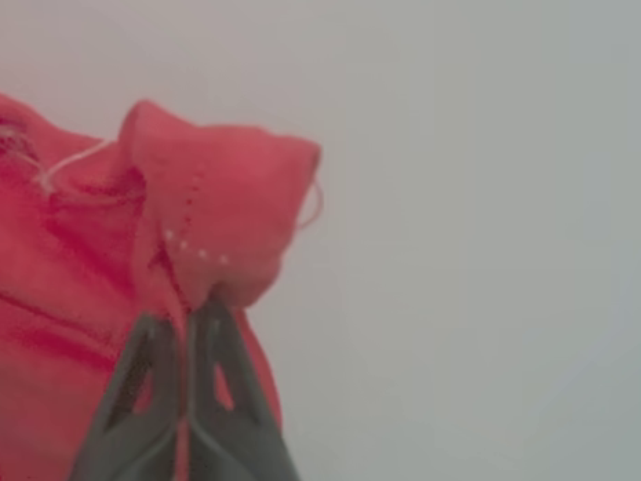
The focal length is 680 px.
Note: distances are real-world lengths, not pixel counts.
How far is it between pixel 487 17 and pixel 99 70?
0.17 metres

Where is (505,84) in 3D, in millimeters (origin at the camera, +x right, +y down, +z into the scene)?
(76, -67, 308)

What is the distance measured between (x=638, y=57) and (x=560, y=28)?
0.04 metres

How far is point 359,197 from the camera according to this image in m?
0.34

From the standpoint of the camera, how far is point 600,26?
30.7 cm

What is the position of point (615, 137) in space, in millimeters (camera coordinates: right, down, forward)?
(128, -47, 334)

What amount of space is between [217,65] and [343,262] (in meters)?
0.13

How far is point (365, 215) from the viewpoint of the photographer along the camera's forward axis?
343mm

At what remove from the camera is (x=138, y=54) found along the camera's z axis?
289 millimetres

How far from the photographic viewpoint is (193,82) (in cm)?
29.7

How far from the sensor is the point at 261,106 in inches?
11.98

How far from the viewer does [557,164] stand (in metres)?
0.33

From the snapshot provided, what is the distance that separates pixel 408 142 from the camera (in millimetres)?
318

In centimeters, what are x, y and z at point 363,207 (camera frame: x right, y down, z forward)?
(2.0, -1.7, 34.0)

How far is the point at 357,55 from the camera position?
0.29 metres
